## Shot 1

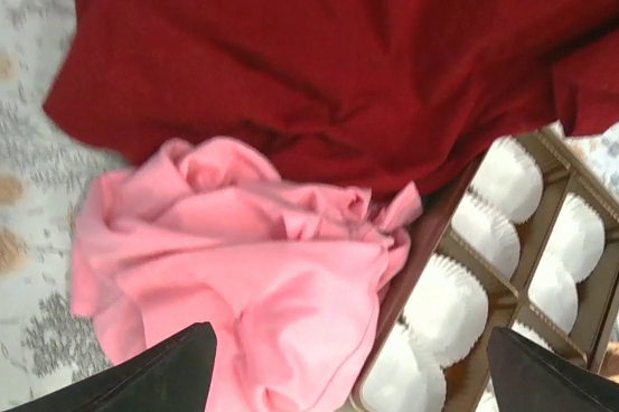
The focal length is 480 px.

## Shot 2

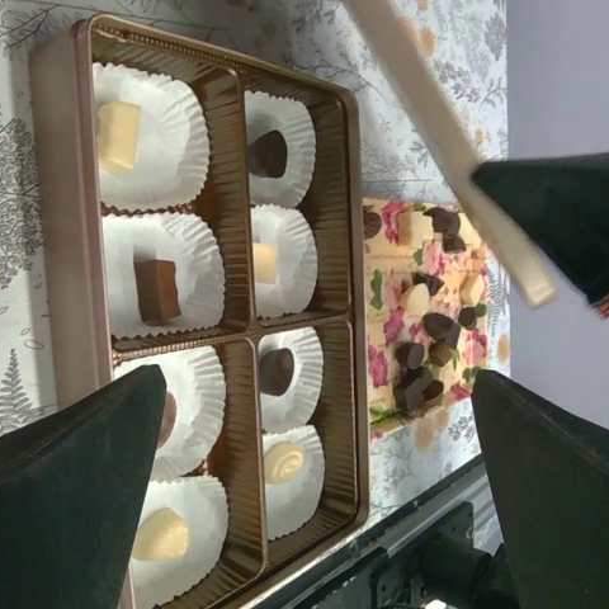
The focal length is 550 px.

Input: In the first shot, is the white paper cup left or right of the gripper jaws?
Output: Right
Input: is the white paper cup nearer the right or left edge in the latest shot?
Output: Left
